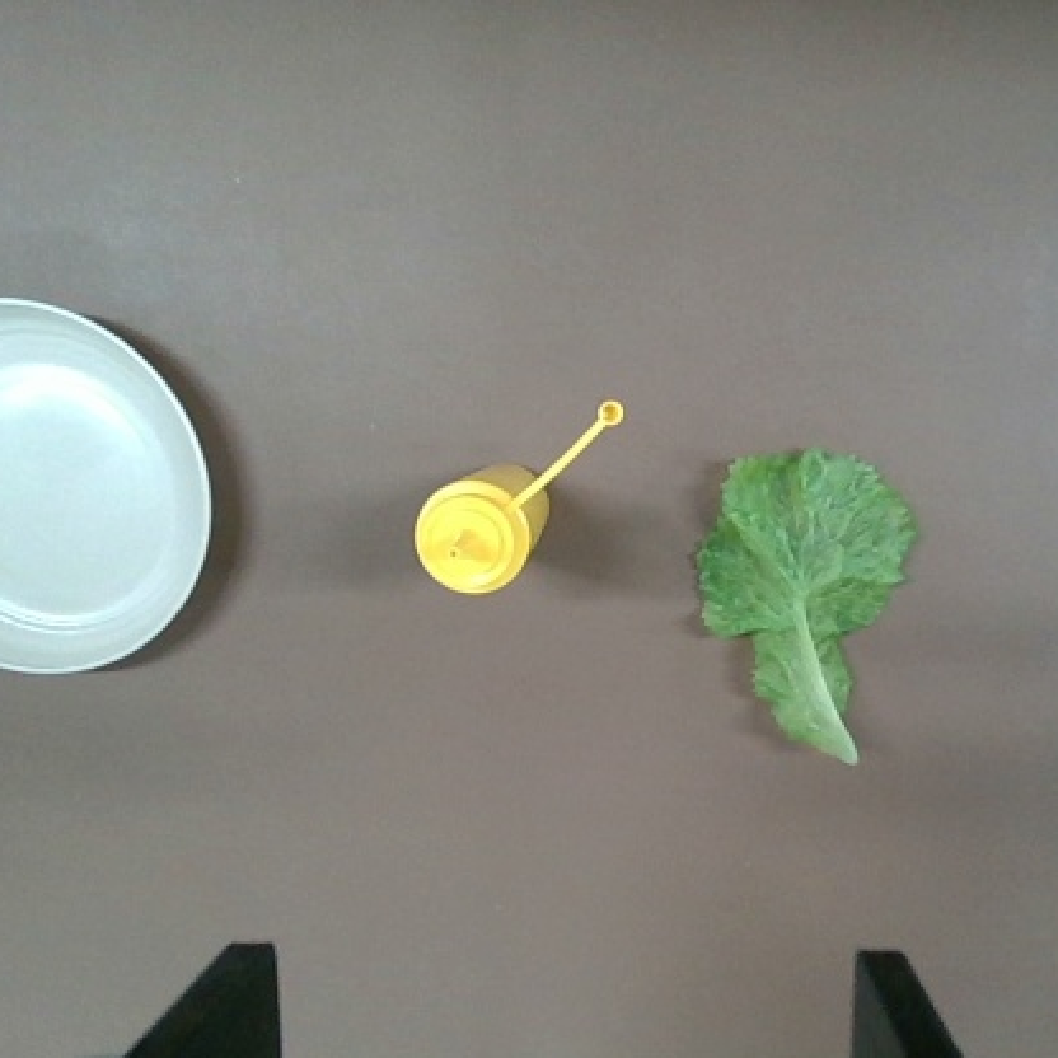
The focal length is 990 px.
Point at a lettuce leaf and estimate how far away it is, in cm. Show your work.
Pixel: (799, 560)
Endpoints: (765, 698), (830, 454)
Size in pixels = √((830 − 765)² + (698 − 454)²) = 253 px
True size ≈ 13.8 cm
Depth = focal length × true size ÷ size in pixels = 990 × 13.8 ÷ 253 = 54.0 cm
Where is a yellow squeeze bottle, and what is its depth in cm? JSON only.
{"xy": [476, 527], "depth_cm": 39.6}
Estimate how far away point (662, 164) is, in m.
0.509
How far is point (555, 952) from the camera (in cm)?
60.4
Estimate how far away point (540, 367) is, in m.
0.531
